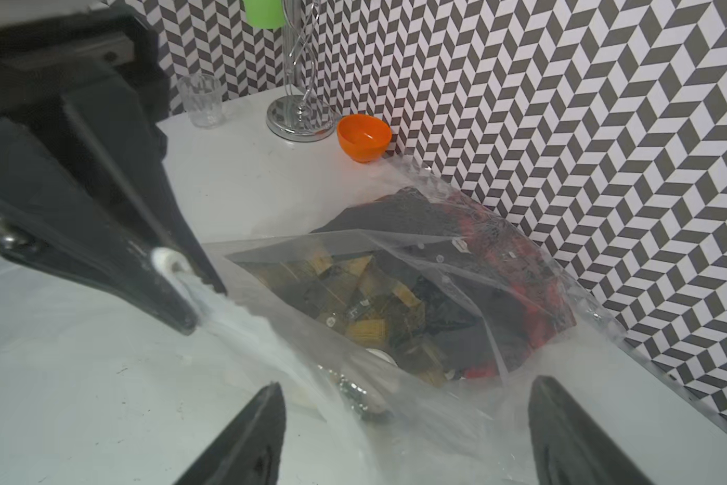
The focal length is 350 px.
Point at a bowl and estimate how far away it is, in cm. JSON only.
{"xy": [364, 132], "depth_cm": 73.1}
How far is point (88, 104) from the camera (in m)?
0.112
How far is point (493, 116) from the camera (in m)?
0.543
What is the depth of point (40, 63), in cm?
10.6
